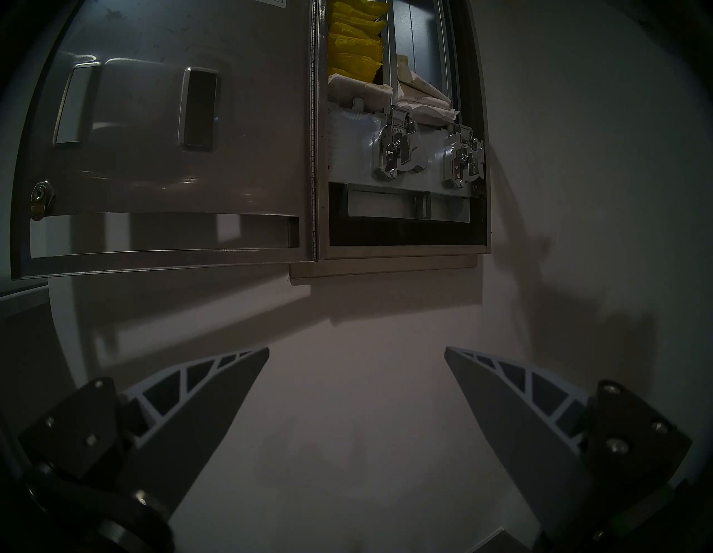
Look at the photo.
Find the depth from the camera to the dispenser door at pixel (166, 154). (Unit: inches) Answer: That's 9.0 inches.
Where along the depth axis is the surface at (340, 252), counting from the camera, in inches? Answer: Its depth is about 12.5 inches.
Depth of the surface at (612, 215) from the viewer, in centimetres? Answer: About 55.3 centimetres from the camera.
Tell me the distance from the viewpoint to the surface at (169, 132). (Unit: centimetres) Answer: The camera is 22.6 centimetres from the surface at (169, 132).
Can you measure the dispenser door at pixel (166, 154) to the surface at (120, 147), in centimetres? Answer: My estimate is 4.3 centimetres.
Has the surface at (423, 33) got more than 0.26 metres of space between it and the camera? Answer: yes
